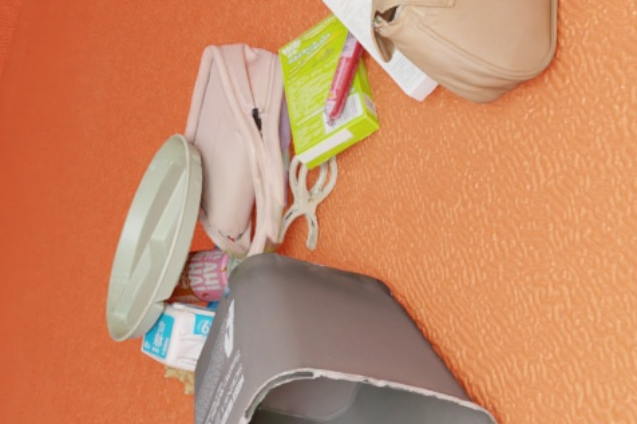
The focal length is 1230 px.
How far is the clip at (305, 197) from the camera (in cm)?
122.8
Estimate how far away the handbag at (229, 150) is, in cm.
127.3
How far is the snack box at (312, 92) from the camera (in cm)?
121.2
